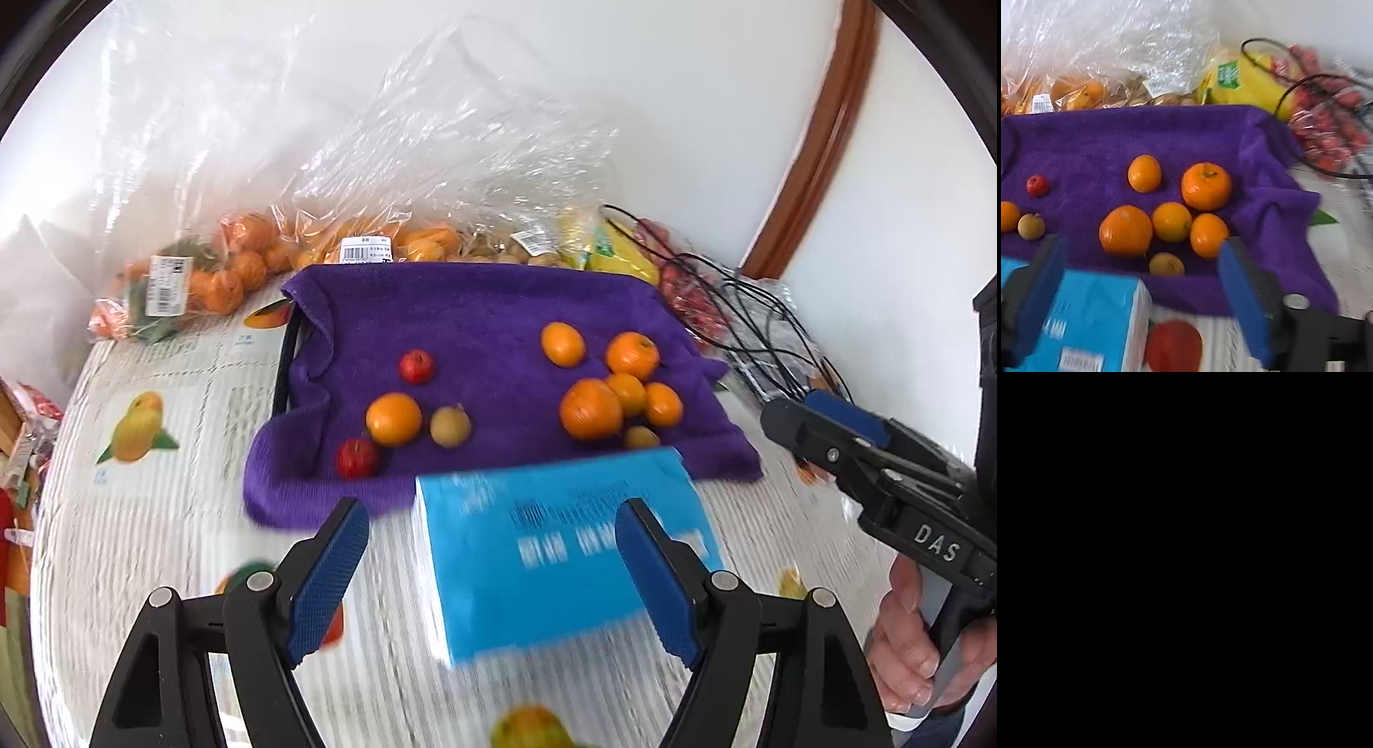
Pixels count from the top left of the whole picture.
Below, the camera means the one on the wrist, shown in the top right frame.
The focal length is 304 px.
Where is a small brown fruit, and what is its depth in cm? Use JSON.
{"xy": [1167, 264], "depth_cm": 21.9}
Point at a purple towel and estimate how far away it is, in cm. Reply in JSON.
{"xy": [1087, 145], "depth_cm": 36.7}
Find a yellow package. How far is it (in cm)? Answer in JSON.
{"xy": [1249, 86], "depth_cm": 33.2}
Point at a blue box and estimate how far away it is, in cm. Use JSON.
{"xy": [1087, 340], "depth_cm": 15.4}
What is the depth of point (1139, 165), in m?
0.294
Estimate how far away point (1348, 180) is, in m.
0.260
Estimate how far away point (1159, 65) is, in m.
0.344
